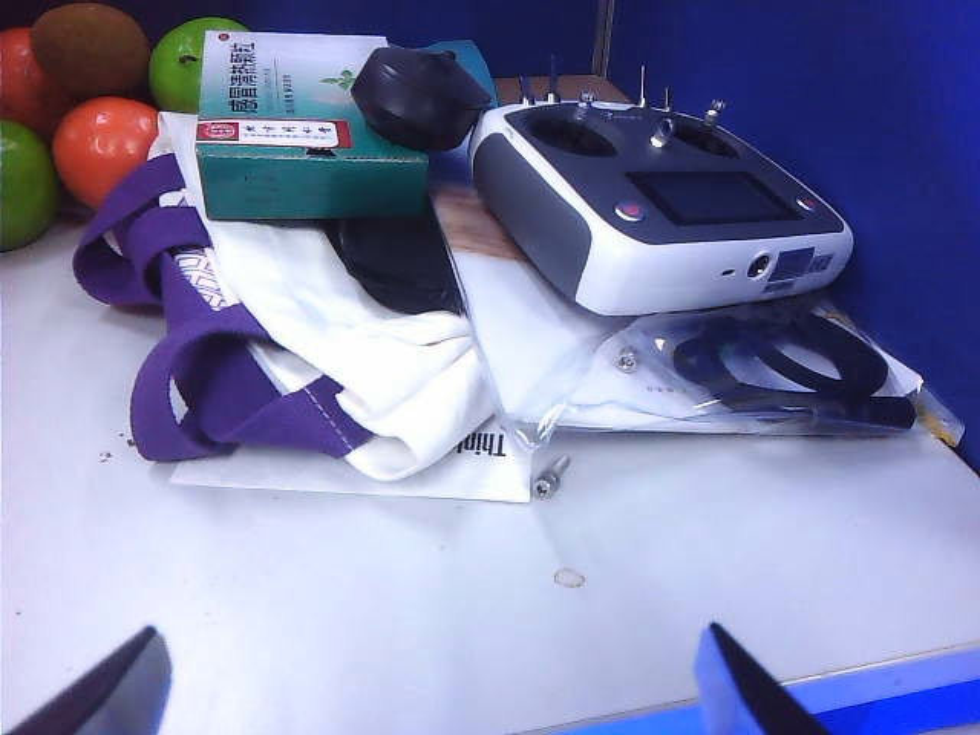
**Give the lateral move that would center the gripper on the orange ball located at (103, 138).**
24.0 cm to the left

**How far to go forward till I'm level with the orange ball located at (103, 138)?**
36.8 cm

